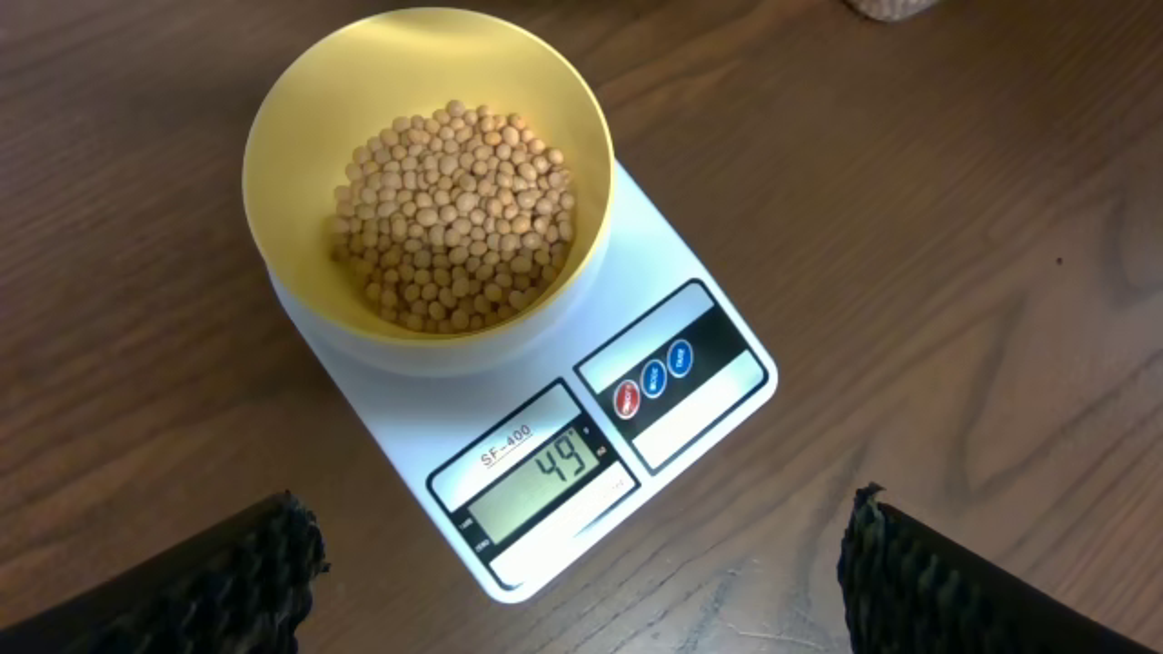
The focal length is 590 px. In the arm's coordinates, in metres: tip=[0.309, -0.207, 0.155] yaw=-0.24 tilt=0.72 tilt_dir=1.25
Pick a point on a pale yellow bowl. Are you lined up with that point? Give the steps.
Pale yellow bowl: pixel (427, 135)
Where the gripper would land if lowered straight down: (554, 506)
Error right in the image: about -0.056 m
Error up in the image: about 0.143 m
Image right, in the arm's axes = (cos(yaw), sin(yaw)) = (cos(-0.24), sin(-0.24)) = (0.971, -0.238)
Image up, in the arm's axes = (-sin(yaw), cos(yaw)) = (0.238, 0.971)
Move = error right * image right + error up * image up = -0.056 * (0.971, -0.238) + 0.143 * (0.238, 0.971) = (-0.020, 0.152) m
New position = tip + move = (0.309, -0.207) + (-0.020, 0.152) = (0.289, -0.055) m
Length of the move = sqrt((-0.020)^2 + 0.152^2) = 0.153 m
Lined up (within 0.02 m)? 0.153 >= 0.02, so no
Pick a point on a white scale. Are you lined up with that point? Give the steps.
White scale: pixel (544, 453)
Where the gripper would land if lowered straight down: (554, 506)
Error right in the image: about -0.004 m
Error up in the image: about 0.021 m
Image right, in the arm's axes = (cos(yaw), sin(yaw)) = (cos(-0.24), sin(-0.24)) = (0.971, -0.238)
Image up, in the arm's axes = (-sin(yaw), cos(yaw)) = (0.238, 0.971)
Move = error right * image right + error up * image up = -0.004 * (0.971, -0.238) + 0.021 * (0.238, 0.971) = (0.001, 0.021) m
New position = tip + move = (0.309, -0.207) + (0.001, 0.021) = (0.310, -0.186) m
Length of the move = sqrt(0.001^2 + 0.021^2) = 0.021 m
Lined up (within 0.02 m)? 0.021 >= 0.02, so no
